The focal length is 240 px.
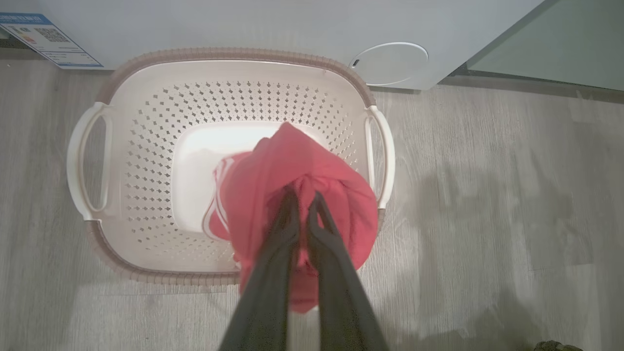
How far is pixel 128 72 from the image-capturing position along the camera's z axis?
10.30 inches

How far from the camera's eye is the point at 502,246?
457 millimetres

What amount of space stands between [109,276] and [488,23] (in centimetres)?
63.6

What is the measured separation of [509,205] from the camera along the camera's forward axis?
1.554 feet

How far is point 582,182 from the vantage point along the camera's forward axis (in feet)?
1.684

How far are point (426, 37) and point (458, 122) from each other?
24.7cm

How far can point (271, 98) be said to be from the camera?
1.182 feet

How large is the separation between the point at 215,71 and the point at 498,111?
1.849ft

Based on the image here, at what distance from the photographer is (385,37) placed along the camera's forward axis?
1.022 feet

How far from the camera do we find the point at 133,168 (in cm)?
30.3

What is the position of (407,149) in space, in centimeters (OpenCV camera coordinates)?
(18.6, -5.0, 46.4)

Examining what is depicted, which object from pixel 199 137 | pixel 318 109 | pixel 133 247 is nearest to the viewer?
pixel 133 247

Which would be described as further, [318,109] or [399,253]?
[399,253]

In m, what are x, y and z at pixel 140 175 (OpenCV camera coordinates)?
(-0.229, 0.000, 0.316)

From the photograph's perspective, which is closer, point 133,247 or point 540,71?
point 133,247

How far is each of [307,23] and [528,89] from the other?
556 millimetres

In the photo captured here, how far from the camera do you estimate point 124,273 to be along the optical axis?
22.3 centimetres

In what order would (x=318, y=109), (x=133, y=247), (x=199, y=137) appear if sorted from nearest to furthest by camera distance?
(x=133, y=247) → (x=318, y=109) → (x=199, y=137)

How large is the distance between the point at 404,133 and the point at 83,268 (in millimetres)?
599

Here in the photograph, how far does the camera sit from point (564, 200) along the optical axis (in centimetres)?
49.7

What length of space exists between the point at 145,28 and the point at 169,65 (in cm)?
6.9

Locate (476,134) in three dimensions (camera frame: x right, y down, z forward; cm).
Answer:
(34.0, -8.4, 49.1)

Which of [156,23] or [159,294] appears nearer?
[156,23]
